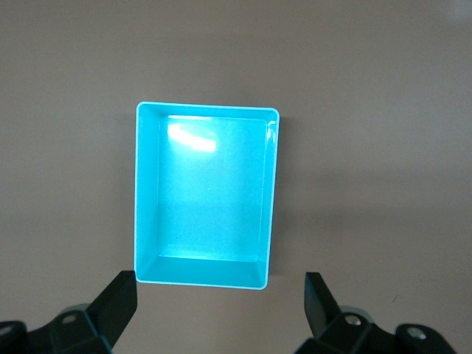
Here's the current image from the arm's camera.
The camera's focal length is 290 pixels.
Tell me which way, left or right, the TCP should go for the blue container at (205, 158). left
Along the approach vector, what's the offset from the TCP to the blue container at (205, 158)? 43.3 centimetres
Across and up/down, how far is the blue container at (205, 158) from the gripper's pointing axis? 5.8 centimetres to the left and 7.0 centimetres up
